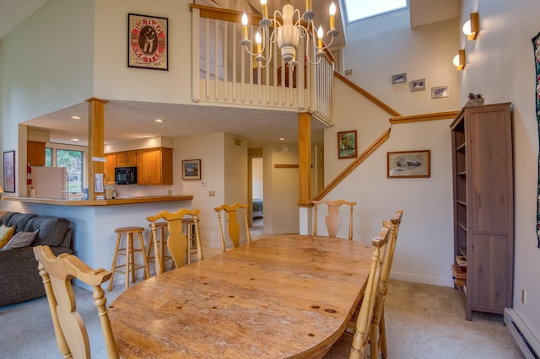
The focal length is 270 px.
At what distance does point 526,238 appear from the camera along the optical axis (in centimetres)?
204

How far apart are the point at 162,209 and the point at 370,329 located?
3358 millimetres

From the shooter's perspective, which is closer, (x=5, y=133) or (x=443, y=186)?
(x=443, y=186)

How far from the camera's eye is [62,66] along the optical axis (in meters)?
3.83

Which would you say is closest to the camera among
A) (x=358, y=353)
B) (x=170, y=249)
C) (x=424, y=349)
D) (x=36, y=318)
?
(x=358, y=353)

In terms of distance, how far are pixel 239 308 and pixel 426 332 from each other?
198cm

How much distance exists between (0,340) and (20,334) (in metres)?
0.12

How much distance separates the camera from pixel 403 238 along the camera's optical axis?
3482 millimetres

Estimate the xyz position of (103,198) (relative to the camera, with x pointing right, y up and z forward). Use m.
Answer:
(-2.16, -0.25, 3.46)

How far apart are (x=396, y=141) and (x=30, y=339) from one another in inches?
170

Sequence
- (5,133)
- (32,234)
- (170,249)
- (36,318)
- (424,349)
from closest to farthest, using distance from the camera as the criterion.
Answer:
(170,249)
(424,349)
(36,318)
(32,234)
(5,133)

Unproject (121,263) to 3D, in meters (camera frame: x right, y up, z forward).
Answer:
(-1.97, -1.11, 3.54)

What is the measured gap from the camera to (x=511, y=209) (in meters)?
2.25

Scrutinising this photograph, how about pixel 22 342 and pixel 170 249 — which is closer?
pixel 170 249

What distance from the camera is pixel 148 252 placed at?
3555mm

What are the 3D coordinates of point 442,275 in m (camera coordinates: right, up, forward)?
(2.12, -1.19, 3.28)

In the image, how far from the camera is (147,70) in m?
3.50

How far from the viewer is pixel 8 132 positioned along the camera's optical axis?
5.19m

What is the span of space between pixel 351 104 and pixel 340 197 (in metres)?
1.87

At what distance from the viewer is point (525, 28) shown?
79.5 inches

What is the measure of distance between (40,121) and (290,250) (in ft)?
16.9

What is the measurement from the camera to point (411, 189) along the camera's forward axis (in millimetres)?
3461
